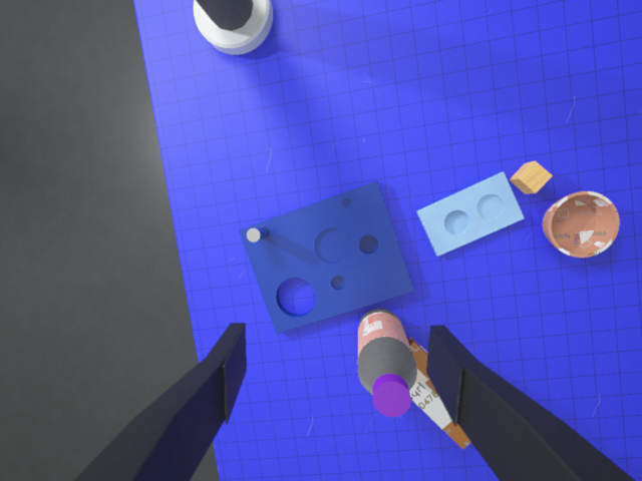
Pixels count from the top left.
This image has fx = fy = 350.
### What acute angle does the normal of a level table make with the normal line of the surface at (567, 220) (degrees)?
0 degrees.

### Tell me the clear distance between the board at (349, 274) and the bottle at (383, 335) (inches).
0.4 in.

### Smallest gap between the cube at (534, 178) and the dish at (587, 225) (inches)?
0.9 in.

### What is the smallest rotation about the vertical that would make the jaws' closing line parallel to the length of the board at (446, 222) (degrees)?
26 degrees.

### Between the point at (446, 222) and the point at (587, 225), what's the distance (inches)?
6.0 in.

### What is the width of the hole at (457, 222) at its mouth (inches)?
1.1 in.

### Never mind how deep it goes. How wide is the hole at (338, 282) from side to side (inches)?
0.7 in.

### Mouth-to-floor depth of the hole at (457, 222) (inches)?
0.3 in.

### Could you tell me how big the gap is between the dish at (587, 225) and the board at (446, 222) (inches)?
0.8 in.

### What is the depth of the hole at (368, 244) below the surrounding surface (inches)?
0.4 in.

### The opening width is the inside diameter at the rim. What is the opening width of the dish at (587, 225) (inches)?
2.5 in.

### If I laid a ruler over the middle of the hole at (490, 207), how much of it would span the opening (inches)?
1.1 in.

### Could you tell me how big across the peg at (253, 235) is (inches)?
0.6 in.

